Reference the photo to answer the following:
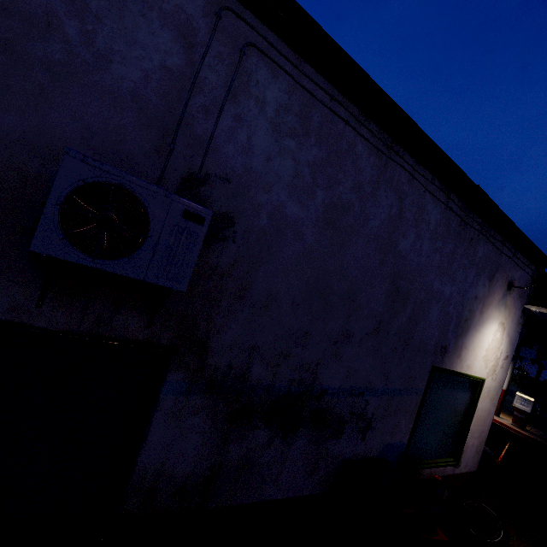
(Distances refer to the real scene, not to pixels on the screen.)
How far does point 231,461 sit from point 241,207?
231 cm

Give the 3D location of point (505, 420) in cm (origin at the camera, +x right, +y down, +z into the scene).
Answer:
(1120, 712, 1320)

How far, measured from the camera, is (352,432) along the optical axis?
10.9 ft

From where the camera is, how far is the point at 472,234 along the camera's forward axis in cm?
396

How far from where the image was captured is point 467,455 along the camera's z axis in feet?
16.1

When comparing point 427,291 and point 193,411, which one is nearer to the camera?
point 193,411

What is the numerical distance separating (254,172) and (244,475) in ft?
9.21

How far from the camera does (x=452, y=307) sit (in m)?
3.98

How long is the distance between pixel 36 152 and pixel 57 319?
101 centimetres

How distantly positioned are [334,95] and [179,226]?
197cm

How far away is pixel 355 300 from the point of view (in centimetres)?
301

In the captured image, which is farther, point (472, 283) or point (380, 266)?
point (472, 283)

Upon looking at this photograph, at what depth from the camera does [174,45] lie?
6.08 feet

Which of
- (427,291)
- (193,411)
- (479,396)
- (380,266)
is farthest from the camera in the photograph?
(479,396)

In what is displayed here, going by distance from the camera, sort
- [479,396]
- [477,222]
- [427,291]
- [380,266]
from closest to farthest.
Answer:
1. [380,266]
2. [427,291]
3. [477,222]
4. [479,396]

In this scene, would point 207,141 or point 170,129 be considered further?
point 207,141

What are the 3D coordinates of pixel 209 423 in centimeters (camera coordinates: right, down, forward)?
(-55, 131, 238)

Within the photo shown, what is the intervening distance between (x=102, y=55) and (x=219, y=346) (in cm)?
214

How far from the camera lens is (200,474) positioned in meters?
2.41

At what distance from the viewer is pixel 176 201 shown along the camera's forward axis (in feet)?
5.27

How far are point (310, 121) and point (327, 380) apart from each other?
2.60 m

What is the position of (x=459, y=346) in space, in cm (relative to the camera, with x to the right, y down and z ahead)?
(288, 113, 424)

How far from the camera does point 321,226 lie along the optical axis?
2654 mm
